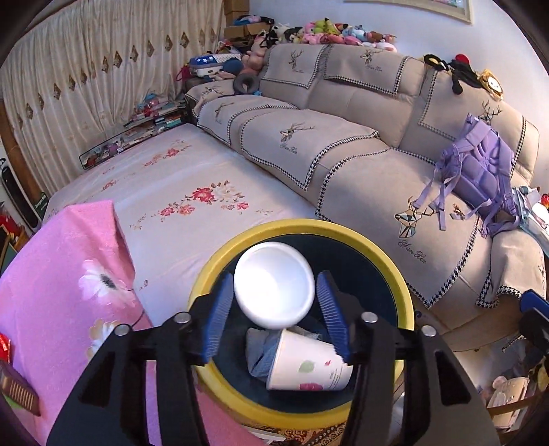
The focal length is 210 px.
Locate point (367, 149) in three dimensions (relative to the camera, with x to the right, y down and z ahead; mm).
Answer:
(418, -341, 826)

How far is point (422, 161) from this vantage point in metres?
0.78

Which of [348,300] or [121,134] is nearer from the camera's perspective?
[348,300]

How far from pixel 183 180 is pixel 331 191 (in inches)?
33.33

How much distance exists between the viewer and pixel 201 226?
0.88 meters

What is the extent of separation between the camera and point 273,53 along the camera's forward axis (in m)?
1.37

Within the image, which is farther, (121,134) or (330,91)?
(121,134)

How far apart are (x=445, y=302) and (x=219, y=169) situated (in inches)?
49.42

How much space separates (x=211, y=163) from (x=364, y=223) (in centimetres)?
97.4

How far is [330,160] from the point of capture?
0.76 meters

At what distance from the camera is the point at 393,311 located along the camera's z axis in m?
0.18

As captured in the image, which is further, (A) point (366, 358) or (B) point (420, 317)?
(B) point (420, 317)

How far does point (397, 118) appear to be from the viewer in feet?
2.86

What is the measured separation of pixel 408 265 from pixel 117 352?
0.71m

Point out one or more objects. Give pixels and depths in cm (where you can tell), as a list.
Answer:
- bin [407,295]: 17.9 cm
- flowered cup [308,366]
- white cup [274,283]: 20.1 cm

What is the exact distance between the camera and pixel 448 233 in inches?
18.86

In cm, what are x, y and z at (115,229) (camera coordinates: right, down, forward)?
(-22.4, 0.5, 24.0)

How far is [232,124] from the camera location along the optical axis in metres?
1.18
